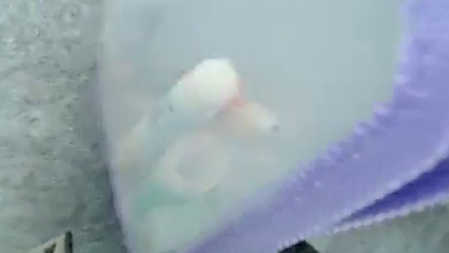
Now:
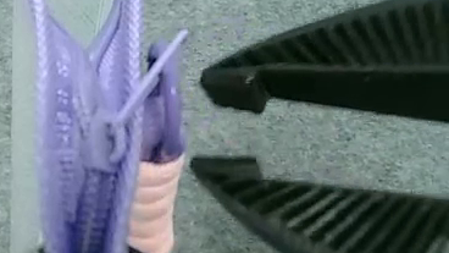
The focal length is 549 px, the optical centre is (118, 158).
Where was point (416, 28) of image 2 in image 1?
moved
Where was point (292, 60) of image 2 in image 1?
moved
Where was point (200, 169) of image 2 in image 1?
moved
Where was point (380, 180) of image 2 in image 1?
out of view
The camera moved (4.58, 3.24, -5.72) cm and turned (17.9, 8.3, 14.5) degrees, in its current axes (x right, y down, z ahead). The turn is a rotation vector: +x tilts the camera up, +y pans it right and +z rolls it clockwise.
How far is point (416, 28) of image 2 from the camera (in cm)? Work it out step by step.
In image 1: it moved, so can't triangulate
Depth by eye ≈ 11.5 cm
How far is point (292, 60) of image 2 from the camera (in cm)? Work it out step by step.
In image 1: it moved, so can't triangulate
Depth by eye ≈ 12.8 cm
